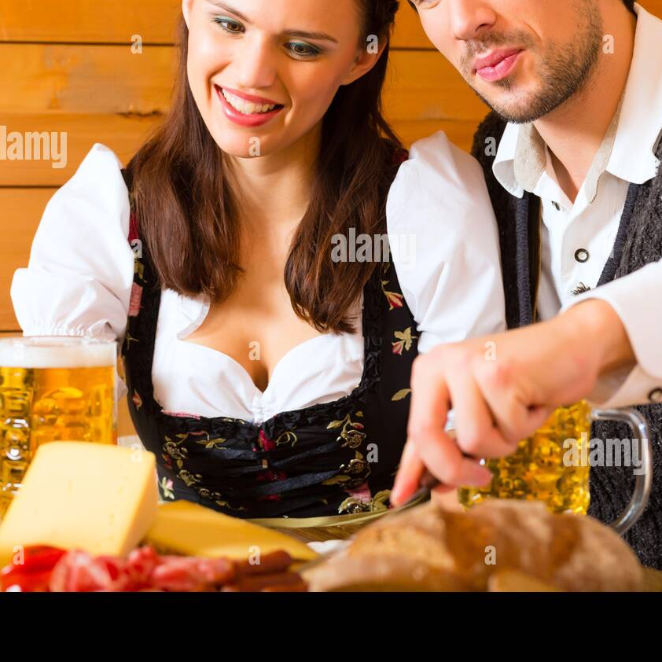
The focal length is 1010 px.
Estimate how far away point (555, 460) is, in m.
0.707
